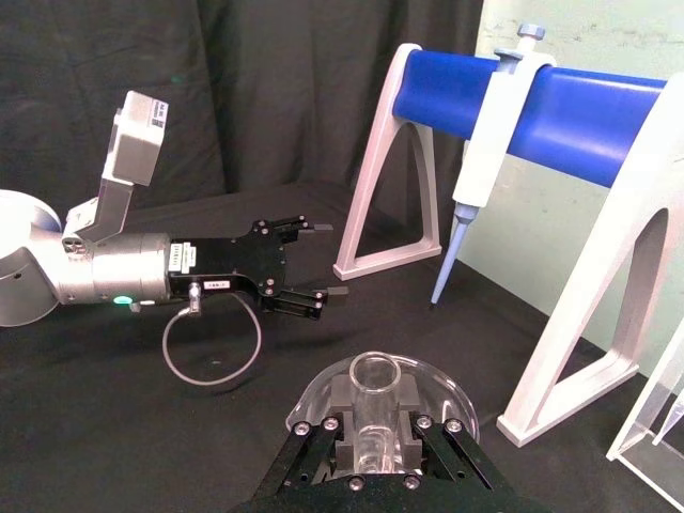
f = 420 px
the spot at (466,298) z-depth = 518mm
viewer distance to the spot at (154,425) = 348mm
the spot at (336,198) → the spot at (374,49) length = 277mm
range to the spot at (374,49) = 759mm
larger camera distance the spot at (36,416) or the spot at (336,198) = the spot at (336,198)
